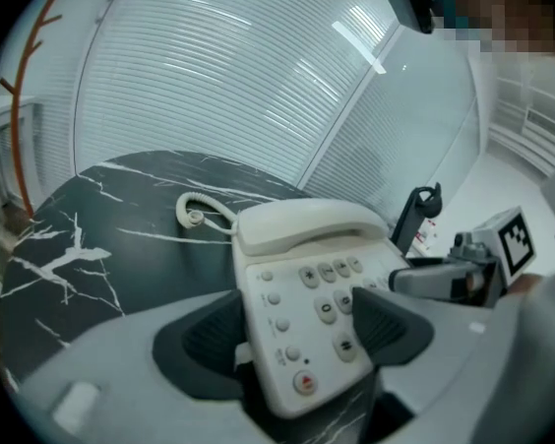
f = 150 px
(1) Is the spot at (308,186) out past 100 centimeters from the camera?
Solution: no
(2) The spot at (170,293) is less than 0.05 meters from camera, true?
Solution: no
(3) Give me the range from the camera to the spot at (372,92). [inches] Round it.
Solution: Roughly 19 inches.
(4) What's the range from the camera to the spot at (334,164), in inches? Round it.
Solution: I'd estimate 27 inches.
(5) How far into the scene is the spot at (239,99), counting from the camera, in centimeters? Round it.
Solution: I'd say 45 centimeters.
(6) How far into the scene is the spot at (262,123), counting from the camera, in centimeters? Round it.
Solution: It's 52 centimeters away.
